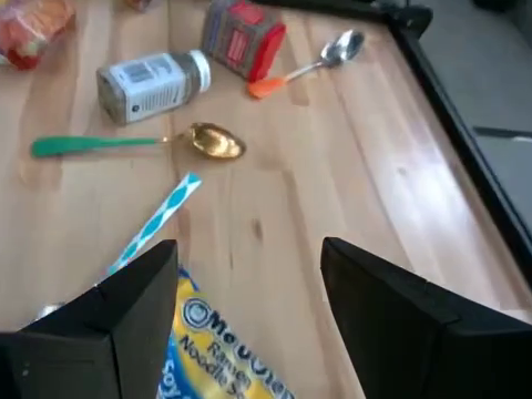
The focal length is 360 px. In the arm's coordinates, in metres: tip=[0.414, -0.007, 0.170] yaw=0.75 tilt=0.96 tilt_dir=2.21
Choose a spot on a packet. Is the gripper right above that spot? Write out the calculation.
Packet: pixel (214, 369)
Going straight down, the gripper lands at: (202, 354)
Gap right in the picture ~ 0.008 m
Gap up in the picture ~ -0.009 m
Picture right, in the arm's axes = (cos(yaw), sin(yaw)) = (cos(0.75), sin(0.75)) = (0.732, 0.682)
Picture up, in the arm's axes = (-sin(yaw), cos(yaw)) = (-0.682, 0.732)
Move = gap right * picture right + gap up * picture up = 0.008 * (0.732, 0.682) + (-0.009) * (-0.682, 0.732) = (0.012, -0.001) m
Goal = tip + move = (0.414, -0.007) + (0.012, -0.001) = (0.426, -0.008) m
Length of the move = sqrt(0.012**2 + (-0.001)**2) = 0.012 m
Lined up (within 0.02 m)? 0.012 < 0.02, so yes
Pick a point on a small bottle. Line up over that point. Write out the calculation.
Small bottle: pixel (147, 84)
Going straight down, the gripper lands at: (202, 354)
Gap right in the picture ~ -0.063 m
Gap up in the picture ~ 0.229 m
Picture right, in the arm's axes = (cos(yaw), sin(yaw)) = (cos(0.75), sin(0.75)) = (0.732, 0.682)
Picture up, in the arm's axes = (-sin(yaw), cos(yaw)) = (-0.682, 0.732)
Move = gap right * picture right + gap up * picture up = -0.063 * (0.732, 0.682) + 0.229 * (-0.682, 0.732) = (-0.202, 0.125) m
Goal = tip + move = (0.414, -0.007) + (-0.202, 0.125) = (0.212, 0.118) m
Length of the move = sqrt((-0.202)**2 + 0.125**2) = 0.238 m
Already lined up (within 0.02 m)? 0.238 >= 0.02, so no
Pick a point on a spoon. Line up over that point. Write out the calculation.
Spoon: pixel (341, 49)
Going straight down, the gripper lands at: (202, 354)
Gap right in the picture ~ 0.169 m
Gap up in the picture ~ 0.380 m
Picture right, in the arm's axes = (cos(yaw), sin(yaw)) = (cos(0.75), sin(0.75)) = (0.732, 0.682)
Picture up, in the arm's axes = (-sin(yaw), cos(yaw)) = (-0.682, 0.732)
Move = gap right * picture right + gap up * picture up = 0.169 * (0.732, 0.682) + 0.380 * (-0.682, 0.732) = (-0.135, 0.393) m
Goal = tip + move = (0.414, -0.007) + (-0.135, 0.393) = (0.279, 0.386) m
Length of the move = sqrt((-0.135)**2 + 0.393**2) = 0.416 m
Already lined up (within 0.02 m)? 0.416 >= 0.02, so no
